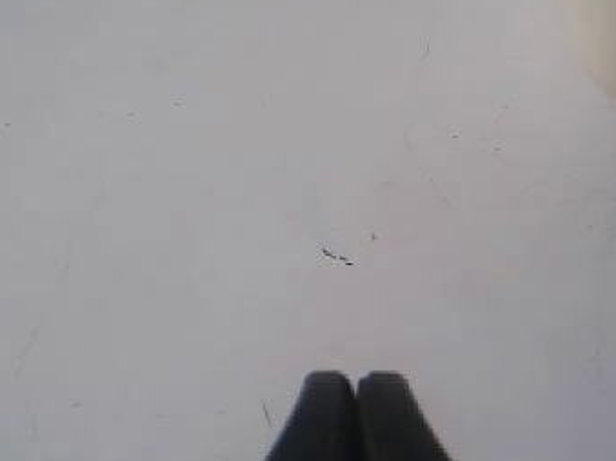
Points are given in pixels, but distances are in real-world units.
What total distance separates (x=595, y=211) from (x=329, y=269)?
10.4cm

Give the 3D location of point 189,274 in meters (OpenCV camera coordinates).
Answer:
(-0.044, 0.017, 0.338)

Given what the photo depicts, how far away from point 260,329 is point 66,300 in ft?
0.250

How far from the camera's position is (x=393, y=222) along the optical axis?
0.346m

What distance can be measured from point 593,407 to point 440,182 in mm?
116

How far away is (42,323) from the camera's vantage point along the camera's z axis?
0.329 meters

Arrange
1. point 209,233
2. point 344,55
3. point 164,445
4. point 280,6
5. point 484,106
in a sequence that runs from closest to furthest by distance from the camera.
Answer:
point 164,445
point 209,233
point 484,106
point 344,55
point 280,6

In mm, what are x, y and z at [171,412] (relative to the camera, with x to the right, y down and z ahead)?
(-44, 59, 294)

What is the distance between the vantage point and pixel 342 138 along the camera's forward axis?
1.268 feet

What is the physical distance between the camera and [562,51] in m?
0.413

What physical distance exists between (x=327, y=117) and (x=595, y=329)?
0.516ft

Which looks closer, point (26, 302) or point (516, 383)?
point (516, 383)

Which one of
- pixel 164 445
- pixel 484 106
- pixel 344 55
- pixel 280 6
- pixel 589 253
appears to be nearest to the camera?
pixel 164 445

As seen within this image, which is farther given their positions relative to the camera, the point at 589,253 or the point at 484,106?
the point at 484,106

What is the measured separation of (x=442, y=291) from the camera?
1.043 feet

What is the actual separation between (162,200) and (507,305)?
0.487 ft

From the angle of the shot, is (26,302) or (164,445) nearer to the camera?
(164,445)

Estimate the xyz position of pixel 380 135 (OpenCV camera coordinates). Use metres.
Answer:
(0.032, -0.041, 0.385)

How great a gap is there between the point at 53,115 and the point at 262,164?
0.368 feet

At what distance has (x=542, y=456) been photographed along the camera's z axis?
0.874ft

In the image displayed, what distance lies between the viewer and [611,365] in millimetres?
287

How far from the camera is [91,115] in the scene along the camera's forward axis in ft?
1.379

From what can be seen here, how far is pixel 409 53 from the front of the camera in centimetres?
42.6
